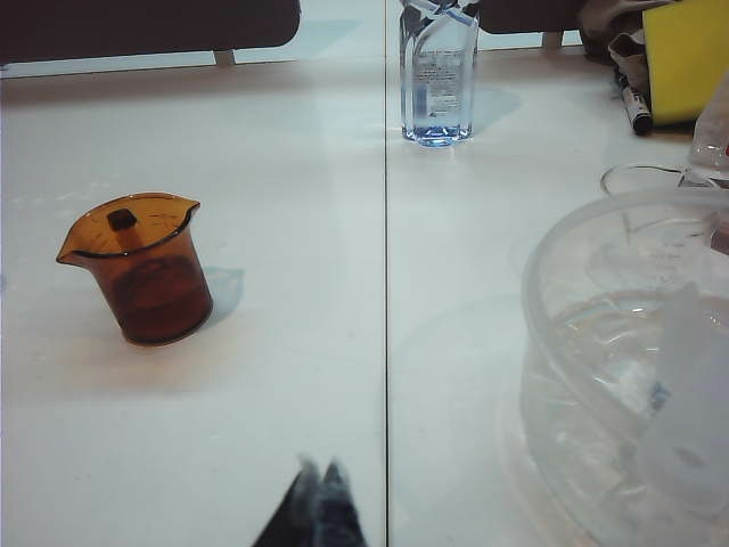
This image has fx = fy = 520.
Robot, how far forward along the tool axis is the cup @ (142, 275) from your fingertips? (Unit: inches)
Roughly 5.9 inches
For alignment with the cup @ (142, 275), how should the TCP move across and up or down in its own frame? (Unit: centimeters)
10.5 centimeters to the left; 5.2 centimeters down
